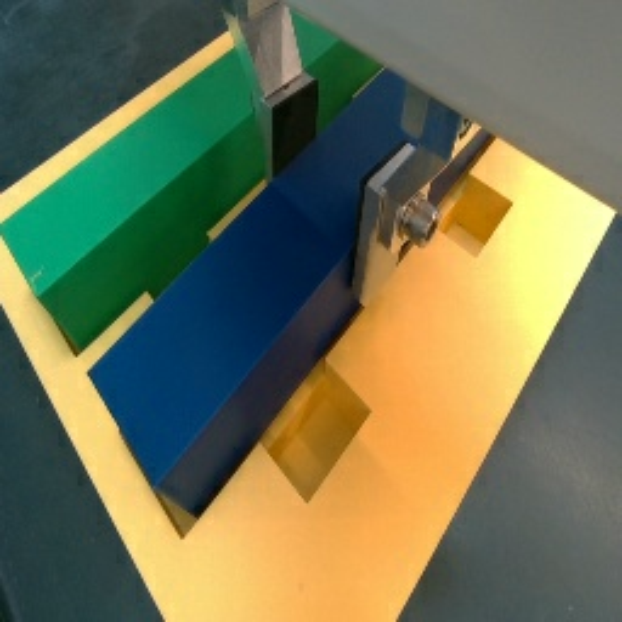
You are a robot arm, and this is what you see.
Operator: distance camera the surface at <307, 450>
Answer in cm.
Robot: It's 15.5cm away.
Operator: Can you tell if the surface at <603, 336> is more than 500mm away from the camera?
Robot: no
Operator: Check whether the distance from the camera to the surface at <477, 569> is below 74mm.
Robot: no
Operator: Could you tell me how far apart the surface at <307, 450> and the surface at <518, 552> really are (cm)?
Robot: Just about 9.6cm.
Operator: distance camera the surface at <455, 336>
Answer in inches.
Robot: The depth is 5.7in.
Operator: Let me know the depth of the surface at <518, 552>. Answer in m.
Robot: About 0.160m.
